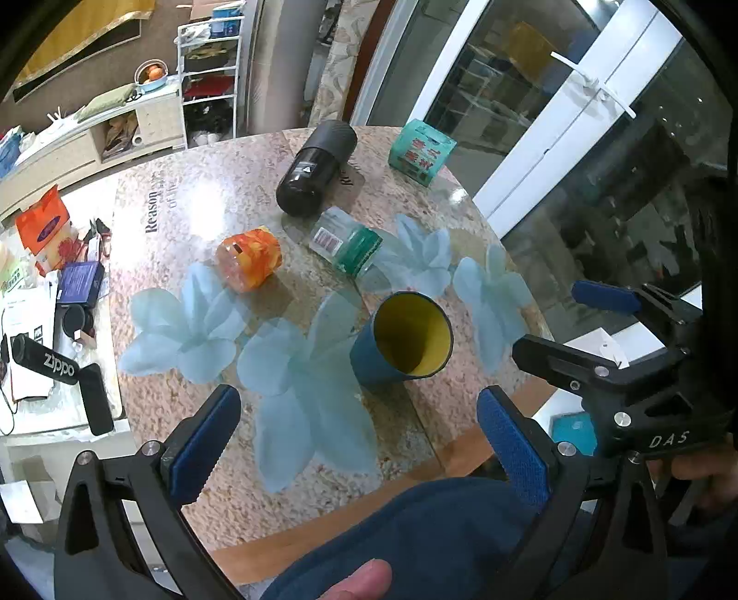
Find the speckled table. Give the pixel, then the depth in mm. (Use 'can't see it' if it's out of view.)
208,198, 359 millimetres
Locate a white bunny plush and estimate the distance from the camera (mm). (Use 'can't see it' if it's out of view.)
can't see it
